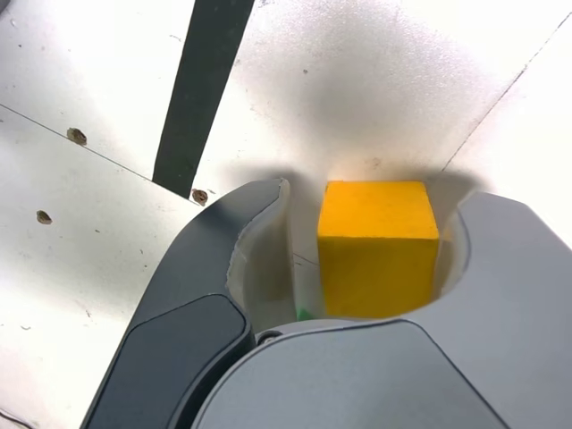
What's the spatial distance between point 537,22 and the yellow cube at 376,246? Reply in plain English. The 3D distance between point 537,22 and the yellow cube at 376,246 comes to 86mm.
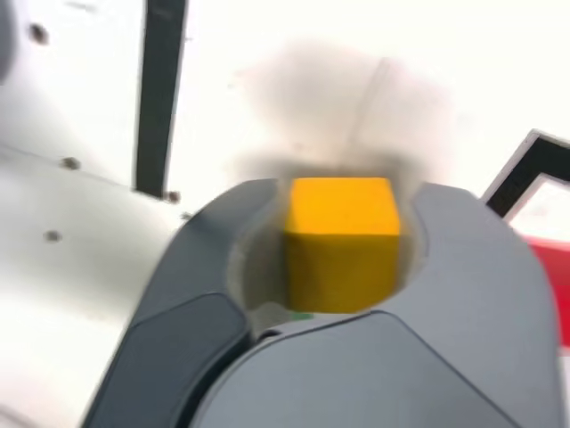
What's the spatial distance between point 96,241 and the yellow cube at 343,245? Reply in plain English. The 3D distance between point 96,241 and the yellow cube at 343,245 comes to 195mm.
